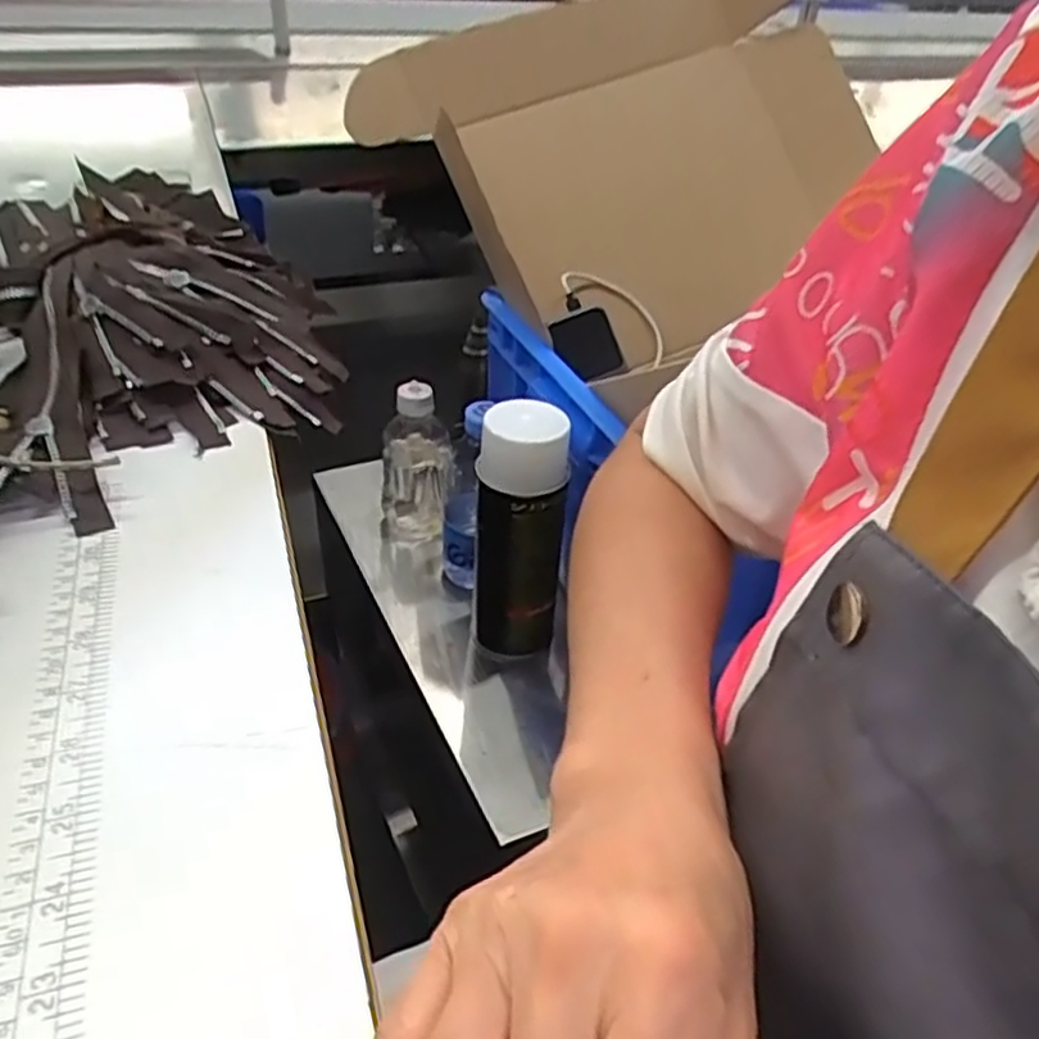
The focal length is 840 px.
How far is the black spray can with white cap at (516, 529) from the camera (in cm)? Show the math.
Edge pixels: (524, 399), (521, 656)
True span ≈ 19.1 cm
Apparent span = sqrt((524 - 521)^2 + (656 - 399)^2) = 257 px
Depth = focal length * true span / apparent span = 840 * 19.1 / 257 = 62.4 cm
